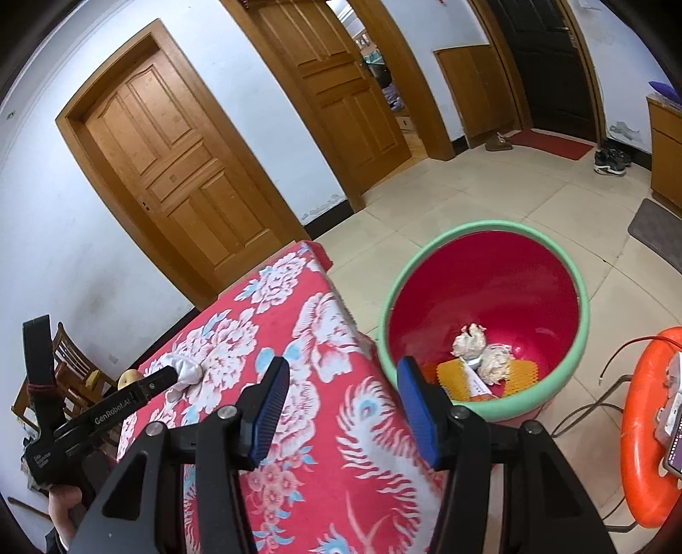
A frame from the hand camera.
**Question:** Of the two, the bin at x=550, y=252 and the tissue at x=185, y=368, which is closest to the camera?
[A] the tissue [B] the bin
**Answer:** B

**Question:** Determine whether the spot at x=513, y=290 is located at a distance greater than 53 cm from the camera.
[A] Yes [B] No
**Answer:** B

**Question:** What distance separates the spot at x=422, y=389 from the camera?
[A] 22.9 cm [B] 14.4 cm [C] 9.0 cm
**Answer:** C

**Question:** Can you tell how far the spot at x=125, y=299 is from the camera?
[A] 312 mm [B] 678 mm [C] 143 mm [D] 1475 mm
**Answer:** D

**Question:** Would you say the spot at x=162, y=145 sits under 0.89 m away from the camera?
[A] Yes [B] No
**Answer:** B

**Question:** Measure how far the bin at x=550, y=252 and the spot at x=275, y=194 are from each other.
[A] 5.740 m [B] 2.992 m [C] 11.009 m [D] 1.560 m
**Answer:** D

